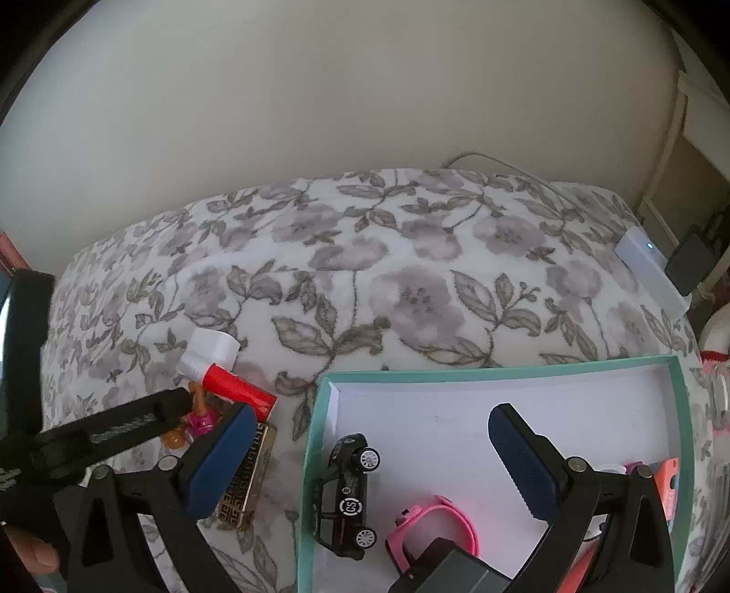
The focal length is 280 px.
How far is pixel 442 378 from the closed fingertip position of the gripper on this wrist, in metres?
0.054

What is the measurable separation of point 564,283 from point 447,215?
0.443ft

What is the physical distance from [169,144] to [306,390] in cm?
45.7

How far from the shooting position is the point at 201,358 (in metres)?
0.171

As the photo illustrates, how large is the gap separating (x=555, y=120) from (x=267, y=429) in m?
0.483

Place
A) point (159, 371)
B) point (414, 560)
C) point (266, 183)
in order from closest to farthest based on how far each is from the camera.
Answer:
point (414, 560)
point (159, 371)
point (266, 183)

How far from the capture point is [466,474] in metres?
0.148

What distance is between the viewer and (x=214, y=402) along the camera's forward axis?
17.4 centimetres

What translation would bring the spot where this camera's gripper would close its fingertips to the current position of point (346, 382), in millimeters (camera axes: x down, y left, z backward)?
(2, 16, -44)

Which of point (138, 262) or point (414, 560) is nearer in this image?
point (414, 560)

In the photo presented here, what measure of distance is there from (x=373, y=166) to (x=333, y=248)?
17.9 centimetres

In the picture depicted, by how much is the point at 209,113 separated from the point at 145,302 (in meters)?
0.285

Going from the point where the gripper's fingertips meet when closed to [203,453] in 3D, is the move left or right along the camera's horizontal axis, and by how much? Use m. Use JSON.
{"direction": "left", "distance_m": 0.051}

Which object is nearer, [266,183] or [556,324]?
[556,324]

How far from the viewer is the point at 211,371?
16.6 cm

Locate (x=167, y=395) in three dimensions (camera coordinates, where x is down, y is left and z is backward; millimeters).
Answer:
(36, 98, -107)

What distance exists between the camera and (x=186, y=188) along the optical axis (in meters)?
0.374

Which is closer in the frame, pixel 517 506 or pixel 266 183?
pixel 517 506

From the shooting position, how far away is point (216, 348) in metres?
0.190

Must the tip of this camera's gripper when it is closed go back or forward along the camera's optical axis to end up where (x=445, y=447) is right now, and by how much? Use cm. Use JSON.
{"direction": "forward", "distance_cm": 3.0}

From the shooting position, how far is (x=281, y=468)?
0.546ft

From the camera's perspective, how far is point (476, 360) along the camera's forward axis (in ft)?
0.621

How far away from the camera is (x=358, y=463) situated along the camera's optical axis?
131mm

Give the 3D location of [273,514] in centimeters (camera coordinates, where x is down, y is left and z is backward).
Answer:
(13.0, 6.5, -14.9)

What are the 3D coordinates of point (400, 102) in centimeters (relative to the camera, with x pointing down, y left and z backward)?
(-27.7, -3.9, -27.5)

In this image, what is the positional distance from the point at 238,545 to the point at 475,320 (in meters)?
0.247

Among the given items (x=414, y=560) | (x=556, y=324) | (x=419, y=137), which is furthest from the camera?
(x=419, y=137)
